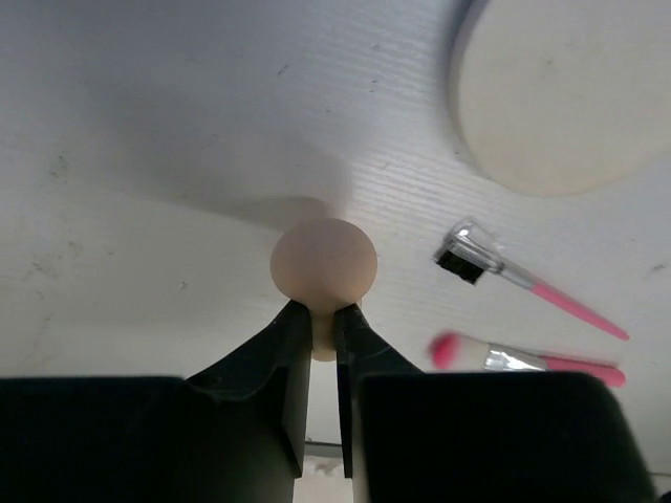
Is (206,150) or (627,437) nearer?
(627,437)

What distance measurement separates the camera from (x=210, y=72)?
12.7 centimetres

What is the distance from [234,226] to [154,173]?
0.113 ft

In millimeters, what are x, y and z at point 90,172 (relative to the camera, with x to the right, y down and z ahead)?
(-88, -30, 144)

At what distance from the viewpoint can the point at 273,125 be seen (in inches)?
5.47

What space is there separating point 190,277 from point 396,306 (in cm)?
9.5

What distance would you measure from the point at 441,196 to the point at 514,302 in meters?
0.076

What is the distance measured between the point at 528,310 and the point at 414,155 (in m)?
0.109

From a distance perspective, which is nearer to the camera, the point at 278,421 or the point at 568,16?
the point at 278,421

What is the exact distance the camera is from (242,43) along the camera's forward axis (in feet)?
0.403

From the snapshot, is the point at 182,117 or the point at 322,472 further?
the point at 322,472

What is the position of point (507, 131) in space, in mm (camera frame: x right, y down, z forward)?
(58, -43, 140)

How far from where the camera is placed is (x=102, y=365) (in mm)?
206

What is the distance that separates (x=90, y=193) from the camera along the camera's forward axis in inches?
5.85

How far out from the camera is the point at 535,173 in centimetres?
14.9

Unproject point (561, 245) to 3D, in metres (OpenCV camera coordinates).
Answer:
(0.099, -0.005, 0.181)

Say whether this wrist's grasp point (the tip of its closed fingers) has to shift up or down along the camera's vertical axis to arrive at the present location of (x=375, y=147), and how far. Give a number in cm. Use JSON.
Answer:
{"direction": "up", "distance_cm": 5.6}

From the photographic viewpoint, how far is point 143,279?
17.4cm

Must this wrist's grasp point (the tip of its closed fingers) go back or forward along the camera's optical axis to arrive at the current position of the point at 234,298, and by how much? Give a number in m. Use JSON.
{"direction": "forward", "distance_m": 0.036}

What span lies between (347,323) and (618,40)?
4.70 inches

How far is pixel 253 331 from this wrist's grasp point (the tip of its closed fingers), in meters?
0.064

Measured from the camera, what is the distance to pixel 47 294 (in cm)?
17.6

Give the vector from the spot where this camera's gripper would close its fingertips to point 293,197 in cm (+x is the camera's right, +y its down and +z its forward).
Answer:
(-1.1, -3.9, 0.7)

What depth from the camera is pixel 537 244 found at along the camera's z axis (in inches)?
7.08

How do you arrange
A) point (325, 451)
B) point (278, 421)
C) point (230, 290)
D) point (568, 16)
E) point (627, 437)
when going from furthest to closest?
point (325, 451) > point (230, 290) > point (568, 16) > point (278, 421) > point (627, 437)

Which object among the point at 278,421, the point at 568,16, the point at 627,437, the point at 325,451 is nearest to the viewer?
the point at 627,437

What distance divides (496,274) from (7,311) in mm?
219
